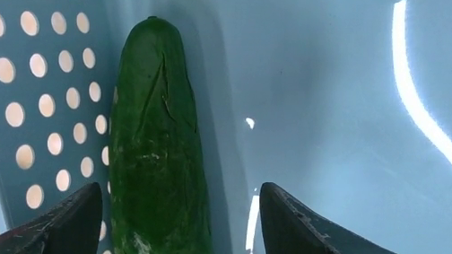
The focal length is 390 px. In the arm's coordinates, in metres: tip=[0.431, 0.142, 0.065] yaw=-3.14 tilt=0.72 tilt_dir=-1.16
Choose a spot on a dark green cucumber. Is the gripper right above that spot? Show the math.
Dark green cucumber: at (160, 201)
Going straight down, the gripper lands at: (196, 174)
Gap right in the image ≈ -0.012 m
Gap up in the image ≈ -0.009 m
Image right, in the arm's axes = (cos(yaw), sin(yaw)) = (cos(-3.14), sin(-3.14)) = (-1.000, -0.002)
Image up, in the arm's axes = (-sin(yaw), cos(yaw)) = (0.002, -1.000)
Move = gap right · image right + gap up · image up = -0.012 · (-1.000, -0.002) + (-0.009) · (0.002, -1.000) = (0.012, 0.009) m
Target = tip + move = (0.431, 0.142) + (0.012, 0.009) = (0.443, 0.151) m
Length of the move = √(0.012² + 0.009²) = 0.015 m
Lined up (within 0.02 m)? 0.015 < 0.02, so yes
